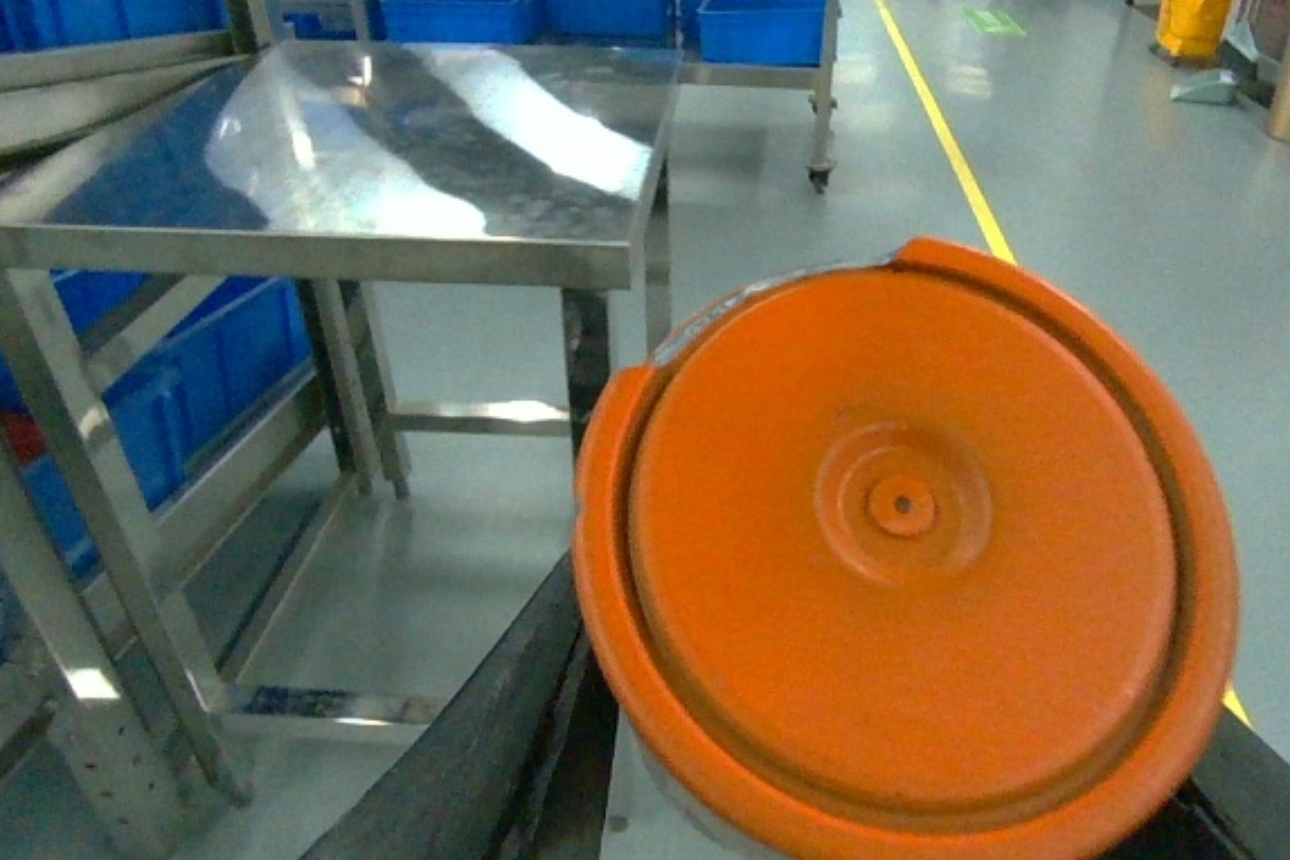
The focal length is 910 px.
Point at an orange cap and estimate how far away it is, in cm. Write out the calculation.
Location: (908, 566)
Edge pixels: (577, 550), (1232, 550)
Span in pixels = 1232 - 577 = 655 px
True span ≈ 4.8 cm
Distance = focal length · true span / span in pixels = 910 · 4.8 / 655 = 6.7 cm
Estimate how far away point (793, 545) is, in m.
0.068
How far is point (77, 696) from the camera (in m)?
0.865
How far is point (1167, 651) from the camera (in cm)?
6.3
